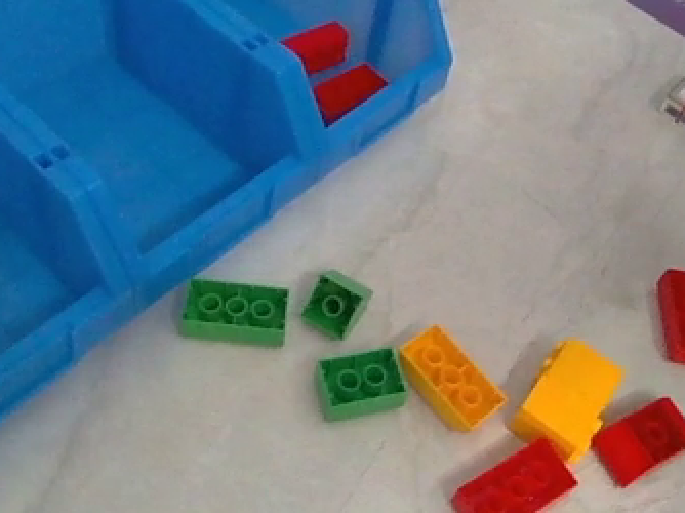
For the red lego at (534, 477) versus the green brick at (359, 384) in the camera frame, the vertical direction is down.
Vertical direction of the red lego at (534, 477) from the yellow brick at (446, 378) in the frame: down
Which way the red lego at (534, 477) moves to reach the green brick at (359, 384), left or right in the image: left.
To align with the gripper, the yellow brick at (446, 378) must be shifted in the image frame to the left.
